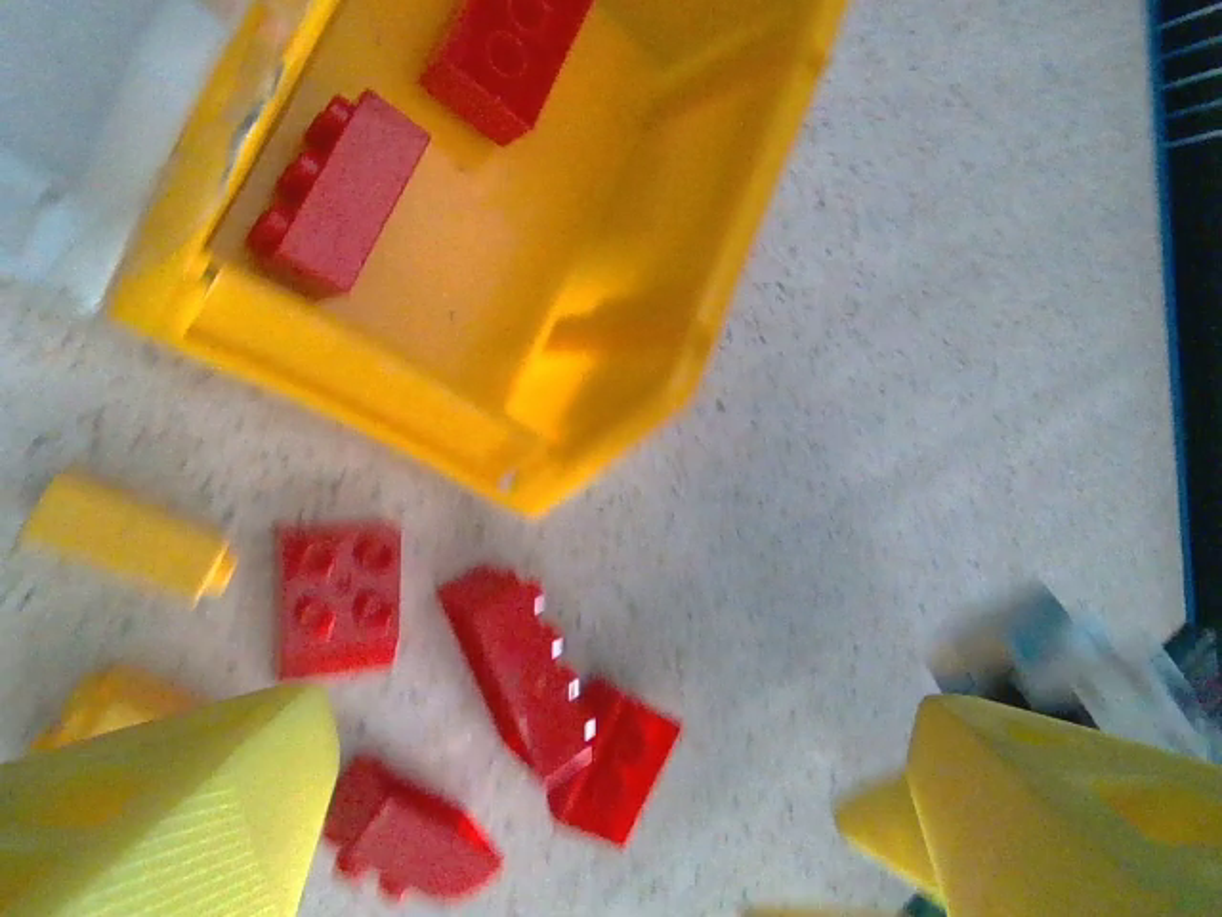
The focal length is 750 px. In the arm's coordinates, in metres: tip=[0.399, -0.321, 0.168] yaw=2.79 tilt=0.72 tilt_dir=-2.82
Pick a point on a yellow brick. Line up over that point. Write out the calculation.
Yellow brick: at (125, 537)
Where the gripper would land: (351, 562)
Gap right in the picture ≈ -0.052 m
Gap up in the picture ≈ 0.012 m
Picture right, in the arm's axes = (cos(yaw), sin(yaw)) = (cos(2.79), sin(2.79)) = (-0.939, 0.344)
Picture up, in the arm's axes = (-sin(yaw), cos(yaw)) = (-0.344, -0.939)
Move = gap right × picture right + gap up × picture up = -0.052 × (-0.939, 0.344) + 0.012 × (-0.344, -0.939) = (0.045, -0.029) m
Goal = tip + move = (0.399, -0.321) + (0.045, -0.029) = (0.444, -0.350) m
Length of the move = √(0.045² + (-0.029)²) = 0.054 m
Lined up to begin with (within 0.02 m)? 0.054 ≥ 0.02, so no
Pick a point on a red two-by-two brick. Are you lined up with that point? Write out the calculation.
Red two-by-two brick: at (338, 598)
Where the gripper would land: (351, 562)
Gap right in the picture ≈ -0.003 m
Gap up in the picture ≈ -0.011 m
Picture right, in the arm's axes = (cos(yaw), sin(yaw)) = (cos(2.79), sin(2.79)) = (-0.939, 0.344)
Picture up, in the arm's axes = (-sin(yaw), cos(yaw)) = (-0.344, -0.939)
Move = gap right × picture right + gap up × picture up = -0.003 × (-0.939, 0.344) + (-0.011) × (-0.344, -0.939) = (0.007, 0.009) m
Goal = tip + move = (0.399, -0.321) + (0.007, 0.009) = (0.406, -0.312) m
Length of the move = √(0.007² + 0.009²) = 0.011 m
Lined up (within 0.02 m)? 0.011 < 0.02, so yes
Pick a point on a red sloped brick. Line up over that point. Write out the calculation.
Red sloped brick: at (518, 660)
Where the gripper would land: (351, 562)
Gap right in the picture ≈ 0.046 m
Gap up in the picture ≈ -0.033 m
Picture right, in the arm's axes = (cos(yaw), sin(yaw)) = (cos(2.79), sin(2.79)) = (-0.939, 0.344)
Picture up, in the arm's axes = (-sin(yaw), cos(yaw)) = (-0.344, -0.939)
Move = gap right × picture right + gap up × picture up = 0.046 × (-0.939, 0.344) + (-0.033) × (-0.344, -0.939) = (-0.032, 0.047) m
Goal = tip + move = (0.399, -0.321) + (-0.032, 0.047) = (0.367, -0.274) m
Length of the move = √((-0.032)² + 0.047²) = 0.057 m
Lined up to begin with (within 0.02 m)? 0.057 ≥ 0.02, so no
